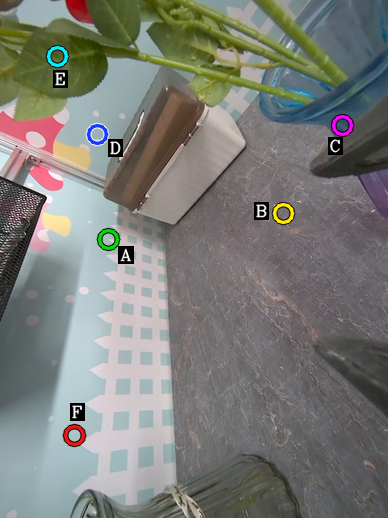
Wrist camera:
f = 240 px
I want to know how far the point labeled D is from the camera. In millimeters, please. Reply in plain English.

Depth: 686 millimeters.

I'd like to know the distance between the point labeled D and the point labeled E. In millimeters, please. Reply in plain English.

My estimate is 600 millimeters.

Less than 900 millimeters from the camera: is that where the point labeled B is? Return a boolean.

True

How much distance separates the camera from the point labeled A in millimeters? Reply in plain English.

About 712 millimeters from the camera.

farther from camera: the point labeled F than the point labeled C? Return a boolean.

True

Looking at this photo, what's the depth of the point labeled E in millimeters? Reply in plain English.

Estimated at 160 millimeters.

